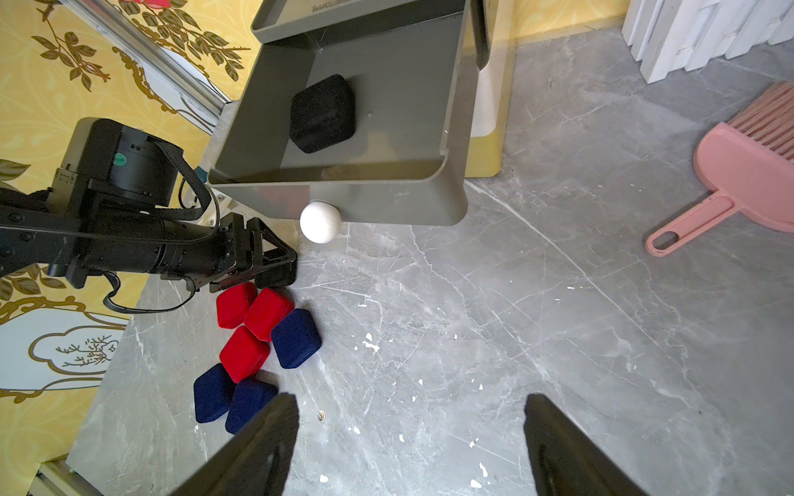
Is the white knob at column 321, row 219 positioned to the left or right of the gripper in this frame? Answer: left
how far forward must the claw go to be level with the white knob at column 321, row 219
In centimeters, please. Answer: 12.0
